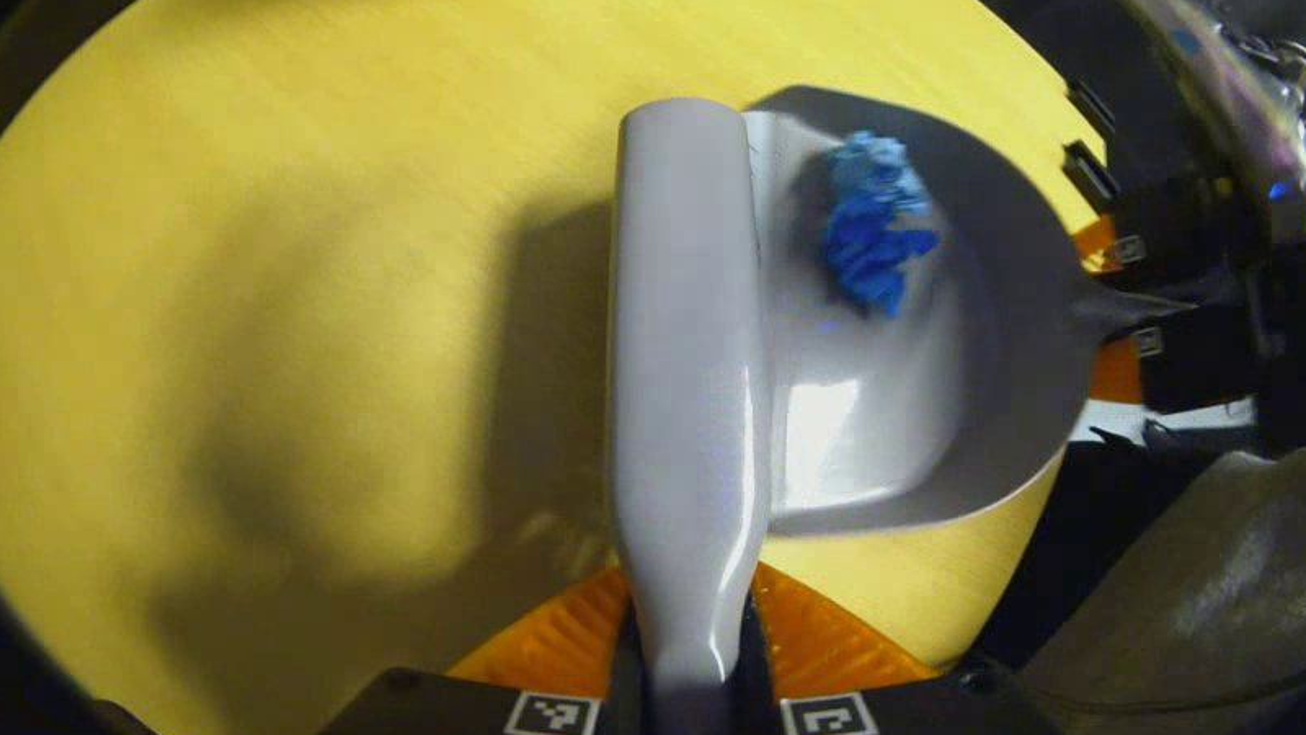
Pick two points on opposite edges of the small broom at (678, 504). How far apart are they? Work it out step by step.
Physical size: about 3.0 cm
Endpoints: (614, 504), (768, 504)
Apparent size = 768 - 614 = 154 px
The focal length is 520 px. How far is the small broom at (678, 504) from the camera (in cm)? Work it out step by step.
Distance from the camera = focal length * physical size / apparent size = 520 * 3.0 / 154 = 10.1 cm
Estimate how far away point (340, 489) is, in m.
0.139
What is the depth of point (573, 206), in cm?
19.0
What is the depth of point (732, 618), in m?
0.089
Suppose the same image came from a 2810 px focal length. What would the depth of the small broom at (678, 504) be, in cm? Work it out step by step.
Distance from the camera = focal length * physical size / apparent size = 2810 * 3.0 / 154 = 54.7 cm
